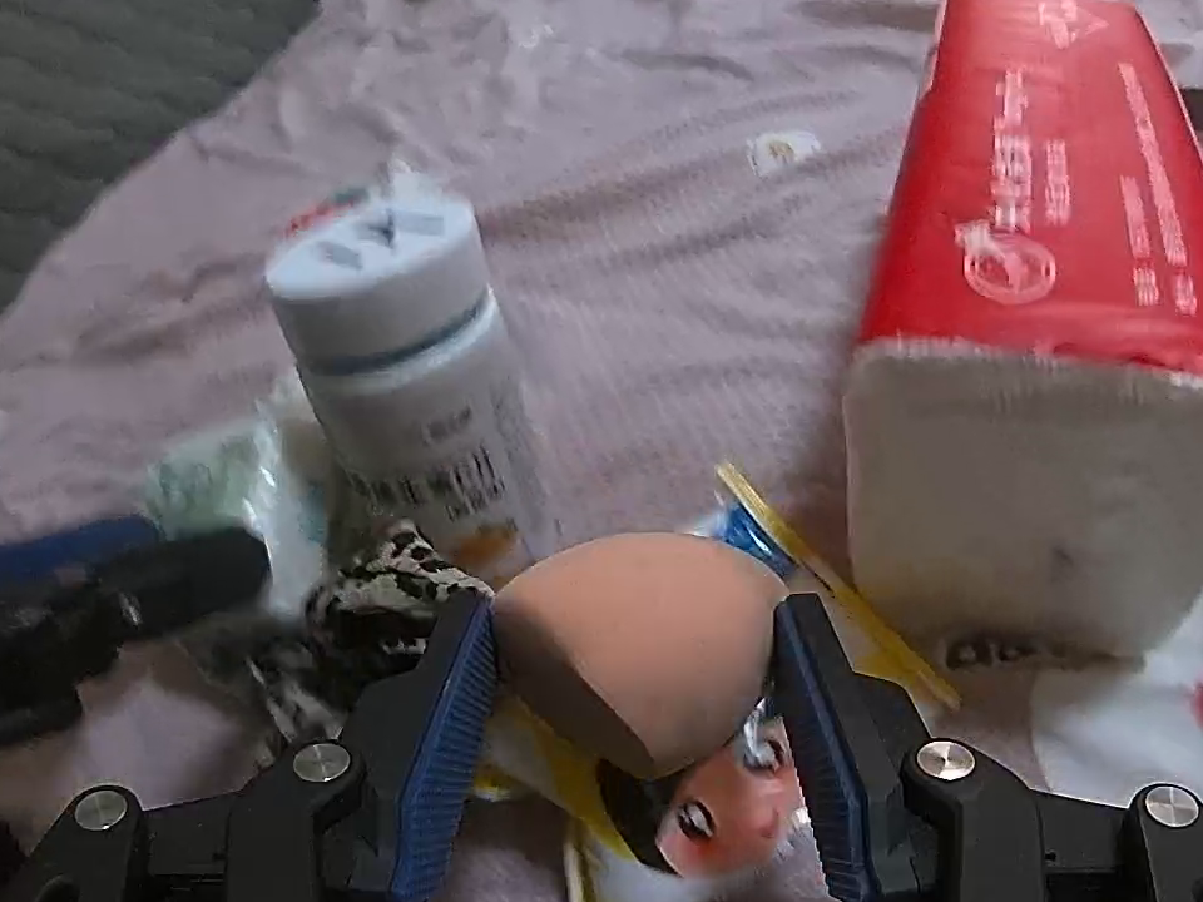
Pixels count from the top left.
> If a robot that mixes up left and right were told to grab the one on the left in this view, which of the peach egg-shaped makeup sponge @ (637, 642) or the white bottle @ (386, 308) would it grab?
the peach egg-shaped makeup sponge
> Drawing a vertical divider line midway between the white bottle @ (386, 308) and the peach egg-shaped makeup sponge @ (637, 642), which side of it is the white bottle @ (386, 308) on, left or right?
left
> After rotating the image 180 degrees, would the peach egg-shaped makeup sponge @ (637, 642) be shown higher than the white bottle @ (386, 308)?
yes
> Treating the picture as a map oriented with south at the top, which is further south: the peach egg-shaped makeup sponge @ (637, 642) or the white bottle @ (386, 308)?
the white bottle
